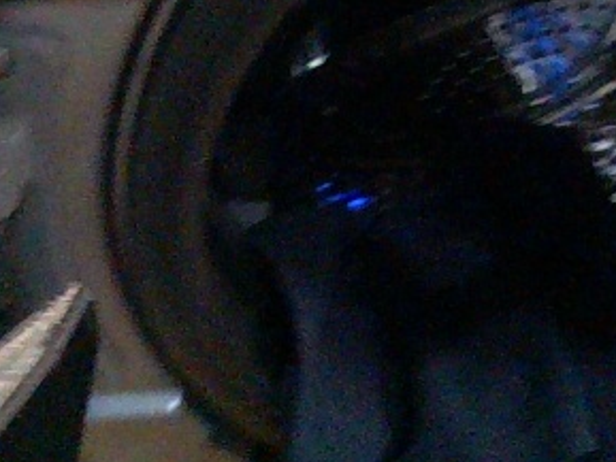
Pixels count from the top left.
How far from the camera would you say the spot at pixel (600, 269) is (meters)? Leave out the unit. 0.503
How far from the camera would you say the spot at pixel (612, 269) is (meters)? Leave out the unit. 0.505
How far from the camera would you say the spot at pixel (41, 152) is (meters)? Leave out the unit. 0.281
How far from the camera would you say the spot at pixel (600, 71) is (meters)? Leave out the unit. 0.727
